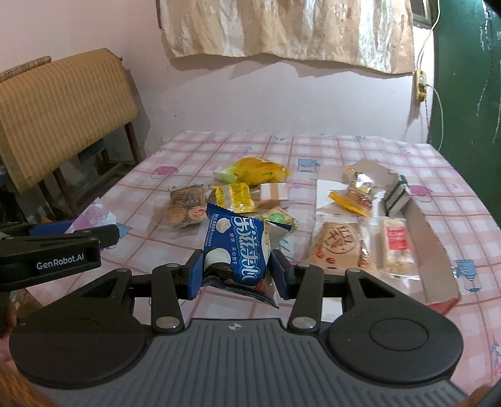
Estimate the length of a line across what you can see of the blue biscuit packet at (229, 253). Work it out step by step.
Actual size ≈ 3.7 cm
Opposite edges: (204, 252), (268, 256)
Size in pixels = √((268 - 204)² + (256 - 252)²) = 64 px
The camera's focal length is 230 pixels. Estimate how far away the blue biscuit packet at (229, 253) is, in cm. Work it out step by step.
Depth = focal length × actual size / size in pixels = 230 × 3.7 / 64 = 13.3 cm
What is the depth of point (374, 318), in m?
0.050
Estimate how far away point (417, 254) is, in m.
0.257
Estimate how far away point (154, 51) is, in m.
1.037
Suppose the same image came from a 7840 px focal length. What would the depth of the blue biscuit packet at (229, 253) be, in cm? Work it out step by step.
Depth = focal length × actual size / size in pixels = 7840 × 3.7 / 64 = 453.2 cm
